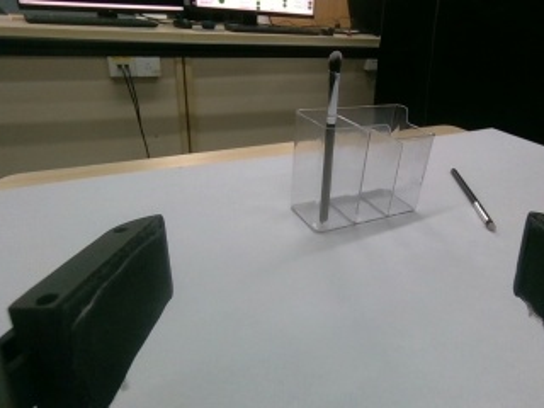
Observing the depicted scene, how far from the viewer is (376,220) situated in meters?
0.37

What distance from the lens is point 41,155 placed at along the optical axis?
1.36 m

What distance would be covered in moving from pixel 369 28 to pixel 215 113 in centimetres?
104.8

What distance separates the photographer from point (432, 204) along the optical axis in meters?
0.40

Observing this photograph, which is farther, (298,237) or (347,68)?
(347,68)

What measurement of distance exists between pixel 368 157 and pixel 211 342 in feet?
0.64

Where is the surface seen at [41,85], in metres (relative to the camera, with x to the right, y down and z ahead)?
(-0.746, -0.386, 1.271)

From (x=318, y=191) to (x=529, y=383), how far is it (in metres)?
0.20

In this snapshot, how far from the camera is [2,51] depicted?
937mm

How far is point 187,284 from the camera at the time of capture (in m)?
0.28

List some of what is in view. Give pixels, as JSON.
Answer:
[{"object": "clear plastic organizer", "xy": [361, 167]}]

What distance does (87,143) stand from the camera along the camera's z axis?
1410mm

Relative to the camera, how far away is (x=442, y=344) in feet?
0.76

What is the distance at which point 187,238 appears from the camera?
0.33 m

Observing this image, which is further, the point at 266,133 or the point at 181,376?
the point at 266,133

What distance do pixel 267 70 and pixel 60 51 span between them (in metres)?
0.85

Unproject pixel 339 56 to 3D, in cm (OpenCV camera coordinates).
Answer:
(4.9, -10.7, 26.4)

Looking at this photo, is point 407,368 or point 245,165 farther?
point 245,165
